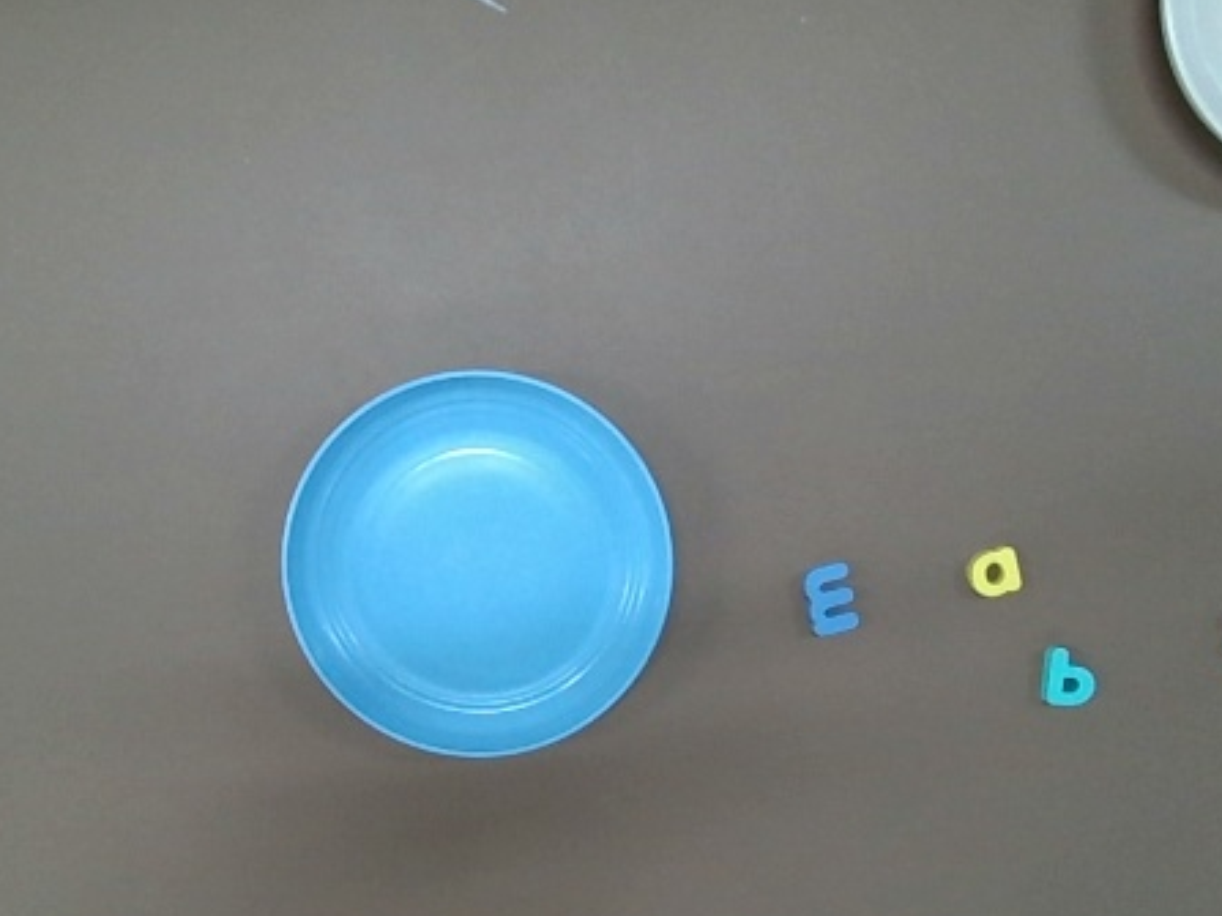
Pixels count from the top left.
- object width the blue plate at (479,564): 19.8 cm
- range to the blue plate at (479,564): 55.3 cm
